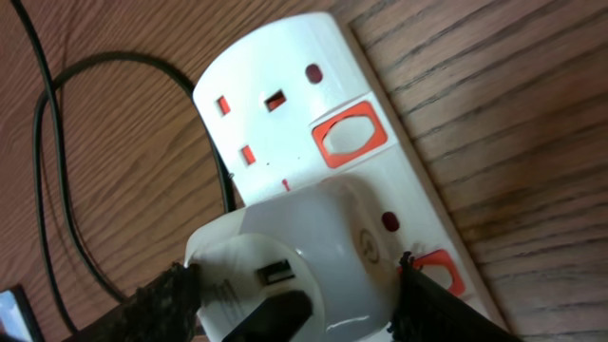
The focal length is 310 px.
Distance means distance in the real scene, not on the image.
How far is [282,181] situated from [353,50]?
2.09 inches

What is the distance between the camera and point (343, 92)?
0.103 metres

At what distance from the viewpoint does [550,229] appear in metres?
0.101

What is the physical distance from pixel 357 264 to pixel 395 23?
0.087 metres

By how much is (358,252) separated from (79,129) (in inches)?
9.18

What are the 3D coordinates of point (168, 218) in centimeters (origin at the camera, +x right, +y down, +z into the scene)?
(-8.4, 3.1, 19.5)

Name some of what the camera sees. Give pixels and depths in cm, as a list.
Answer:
- white adapter (294, 256): 7.8 cm
- black plug (272, 309): 7.5 cm

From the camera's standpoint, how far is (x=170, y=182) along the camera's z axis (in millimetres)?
187

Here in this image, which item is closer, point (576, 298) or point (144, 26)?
point (576, 298)

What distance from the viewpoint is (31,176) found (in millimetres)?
271

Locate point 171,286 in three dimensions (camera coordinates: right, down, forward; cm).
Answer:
(-3.2, 2.9, 7.6)

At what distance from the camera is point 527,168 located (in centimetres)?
10.1

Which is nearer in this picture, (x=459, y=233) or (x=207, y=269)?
(x=207, y=269)

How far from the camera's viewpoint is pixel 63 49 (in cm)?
21.2

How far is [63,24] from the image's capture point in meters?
0.206

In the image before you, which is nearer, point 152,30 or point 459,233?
point 459,233

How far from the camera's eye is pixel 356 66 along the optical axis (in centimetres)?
10.3

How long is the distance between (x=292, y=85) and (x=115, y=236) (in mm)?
197
